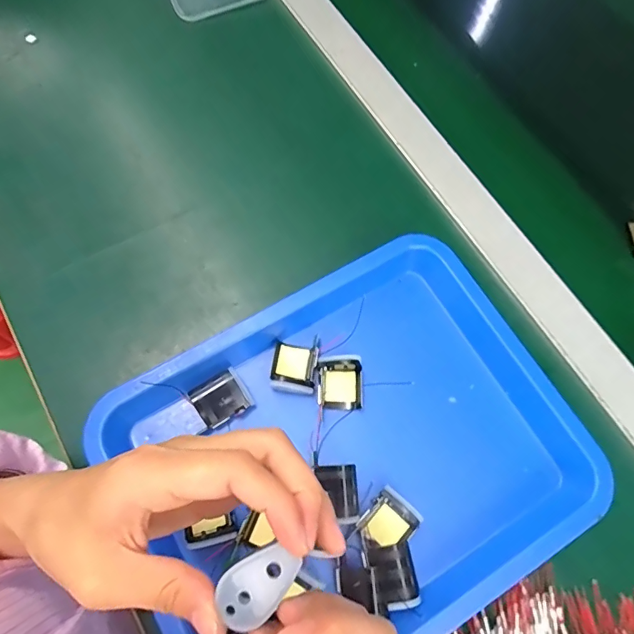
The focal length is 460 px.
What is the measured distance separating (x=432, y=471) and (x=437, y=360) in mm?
92

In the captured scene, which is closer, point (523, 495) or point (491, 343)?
point (523, 495)

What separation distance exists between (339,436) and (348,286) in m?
0.126

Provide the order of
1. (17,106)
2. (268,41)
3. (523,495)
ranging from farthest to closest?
(17,106)
(268,41)
(523,495)

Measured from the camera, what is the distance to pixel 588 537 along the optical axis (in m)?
0.380

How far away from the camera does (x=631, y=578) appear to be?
0.361m

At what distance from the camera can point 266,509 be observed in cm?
17.4

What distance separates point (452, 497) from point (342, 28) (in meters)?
0.485

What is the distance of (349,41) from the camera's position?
50.4 cm

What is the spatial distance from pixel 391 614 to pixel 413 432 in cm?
13.1

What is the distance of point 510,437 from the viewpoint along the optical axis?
0.379 meters

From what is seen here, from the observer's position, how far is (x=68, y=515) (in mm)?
184

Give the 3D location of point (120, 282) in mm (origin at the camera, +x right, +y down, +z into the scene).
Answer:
(-178, -32, 419)

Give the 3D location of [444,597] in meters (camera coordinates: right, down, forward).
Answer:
(0.089, 0.197, 0.324)

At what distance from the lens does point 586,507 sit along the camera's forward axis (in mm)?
338

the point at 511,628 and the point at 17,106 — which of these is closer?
the point at 511,628

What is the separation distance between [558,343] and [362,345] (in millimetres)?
178

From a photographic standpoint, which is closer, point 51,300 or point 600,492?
point 600,492

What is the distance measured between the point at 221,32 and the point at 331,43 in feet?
0.434

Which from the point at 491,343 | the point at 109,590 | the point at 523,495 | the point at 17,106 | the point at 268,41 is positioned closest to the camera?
the point at 109,590

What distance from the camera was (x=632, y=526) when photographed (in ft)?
1.217

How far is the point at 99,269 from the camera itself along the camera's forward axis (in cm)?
42.1

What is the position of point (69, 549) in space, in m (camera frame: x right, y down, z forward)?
(-0.097, 0.091, 0.180)
